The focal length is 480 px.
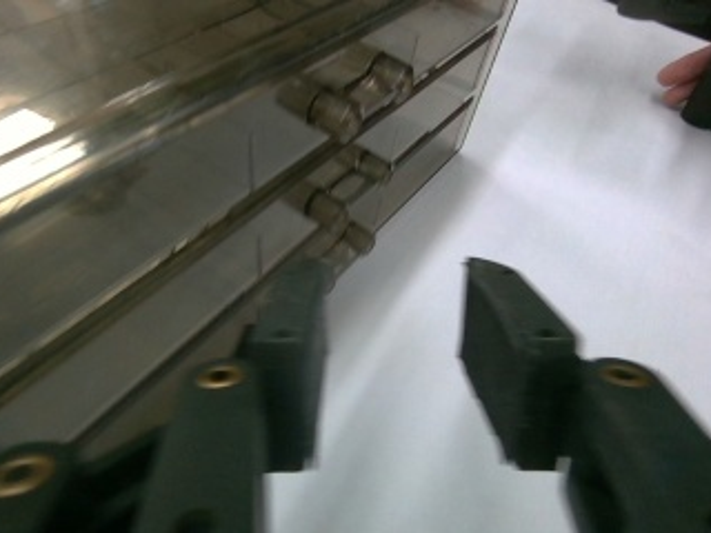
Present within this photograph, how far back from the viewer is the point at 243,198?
0.096 metres

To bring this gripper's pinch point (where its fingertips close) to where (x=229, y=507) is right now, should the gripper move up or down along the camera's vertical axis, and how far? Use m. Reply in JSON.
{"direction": "down", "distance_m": 0.018}

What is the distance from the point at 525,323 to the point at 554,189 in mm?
195

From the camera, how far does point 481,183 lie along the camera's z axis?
245 mm

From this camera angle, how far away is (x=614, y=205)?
25.1 cm

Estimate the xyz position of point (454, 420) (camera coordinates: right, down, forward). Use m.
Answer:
(0.034, 0.053, 0.166)

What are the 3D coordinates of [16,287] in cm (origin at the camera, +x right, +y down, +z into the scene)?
(-4.6, 0.3, 6.4)

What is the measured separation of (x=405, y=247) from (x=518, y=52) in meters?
0.213

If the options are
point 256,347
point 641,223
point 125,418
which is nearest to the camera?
point 256,347

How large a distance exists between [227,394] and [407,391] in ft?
0.368

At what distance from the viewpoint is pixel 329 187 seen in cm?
14.4

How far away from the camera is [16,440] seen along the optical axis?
77mm

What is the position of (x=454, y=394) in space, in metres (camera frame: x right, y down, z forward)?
(0.035, 0.045, 0.172)

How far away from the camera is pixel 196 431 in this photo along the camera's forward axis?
0.195ft

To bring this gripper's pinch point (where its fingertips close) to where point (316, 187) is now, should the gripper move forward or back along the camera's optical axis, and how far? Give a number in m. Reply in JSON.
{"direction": "forward", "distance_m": 0.021}

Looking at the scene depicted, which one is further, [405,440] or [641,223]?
[641,223]

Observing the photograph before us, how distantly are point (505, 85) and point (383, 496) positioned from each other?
26.1 cm

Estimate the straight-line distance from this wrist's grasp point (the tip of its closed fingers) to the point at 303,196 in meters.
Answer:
0.037

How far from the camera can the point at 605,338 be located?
0.648 feet

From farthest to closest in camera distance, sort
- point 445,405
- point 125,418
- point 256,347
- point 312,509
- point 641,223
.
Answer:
1. point 641,223
2. point 445,405
3. point 312,509
4. point 125,418
5. point 256,347

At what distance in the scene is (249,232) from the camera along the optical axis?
0.107 metres

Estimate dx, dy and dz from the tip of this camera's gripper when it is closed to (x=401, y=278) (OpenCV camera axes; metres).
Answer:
(0.010, -0.001, 0.087)

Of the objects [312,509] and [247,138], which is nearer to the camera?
[247,138]

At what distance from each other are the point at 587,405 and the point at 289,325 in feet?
0.146

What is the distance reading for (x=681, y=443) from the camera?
56 millimetres

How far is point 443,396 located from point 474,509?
0.037 meters

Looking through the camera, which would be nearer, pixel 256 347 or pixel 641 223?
pixel 256 347
